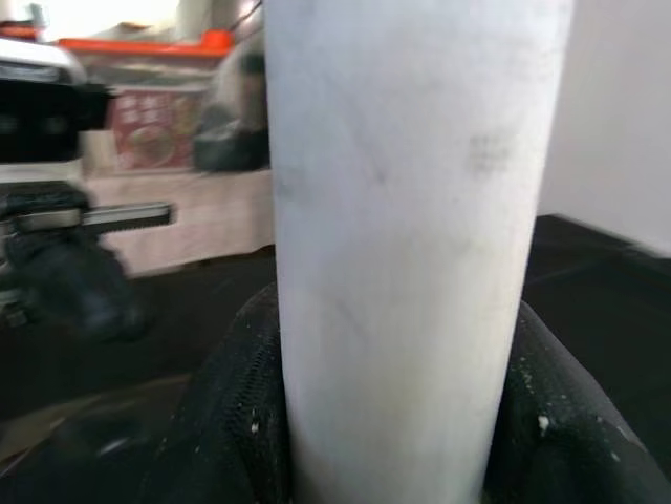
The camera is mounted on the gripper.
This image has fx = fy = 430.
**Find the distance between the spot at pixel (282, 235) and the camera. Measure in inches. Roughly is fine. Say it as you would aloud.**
Two inches.

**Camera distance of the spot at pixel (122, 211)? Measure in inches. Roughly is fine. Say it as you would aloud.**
Eight inches.

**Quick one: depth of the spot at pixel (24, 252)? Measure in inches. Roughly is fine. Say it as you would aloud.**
Seven inches.

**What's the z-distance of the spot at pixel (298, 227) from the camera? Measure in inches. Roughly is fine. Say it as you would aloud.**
Two inches.

